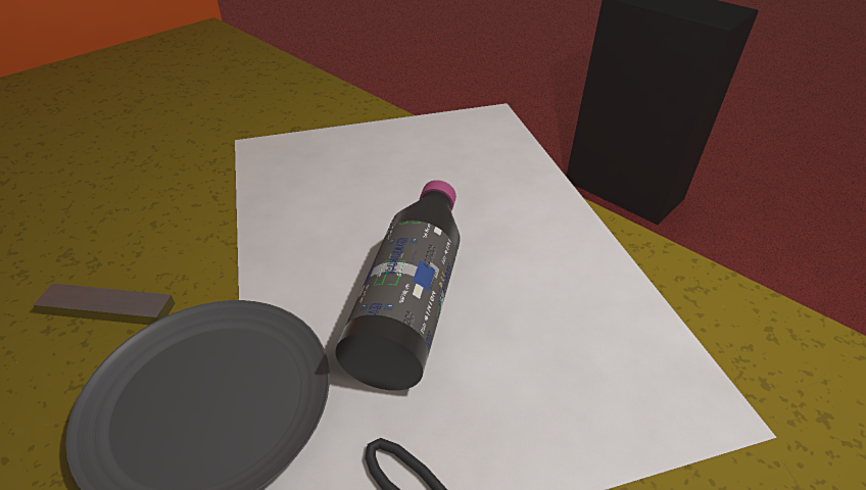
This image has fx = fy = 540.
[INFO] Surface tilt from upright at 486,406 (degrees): 90
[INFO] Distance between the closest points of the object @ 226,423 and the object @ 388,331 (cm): 1.0
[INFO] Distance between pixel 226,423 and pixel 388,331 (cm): 11.9
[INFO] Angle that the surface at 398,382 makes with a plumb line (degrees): 0
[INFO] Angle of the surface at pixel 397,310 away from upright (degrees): 75
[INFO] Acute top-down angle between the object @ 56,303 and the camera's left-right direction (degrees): 7
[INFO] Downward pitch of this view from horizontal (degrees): 42
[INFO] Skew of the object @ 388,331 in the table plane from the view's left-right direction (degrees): 77
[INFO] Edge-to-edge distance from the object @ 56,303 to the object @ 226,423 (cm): 0.6
